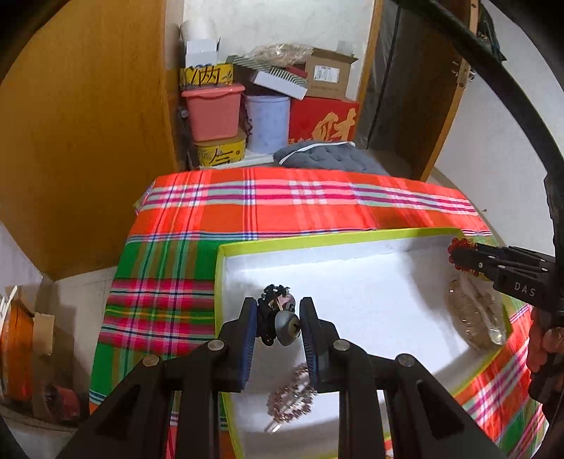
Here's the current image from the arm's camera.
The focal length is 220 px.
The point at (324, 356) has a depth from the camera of 68mm.
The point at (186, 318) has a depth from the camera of 142mm.
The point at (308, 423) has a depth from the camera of 95mm.
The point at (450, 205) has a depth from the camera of 301mm.
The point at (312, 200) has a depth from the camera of 253mm.
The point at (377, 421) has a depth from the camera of 36mm.
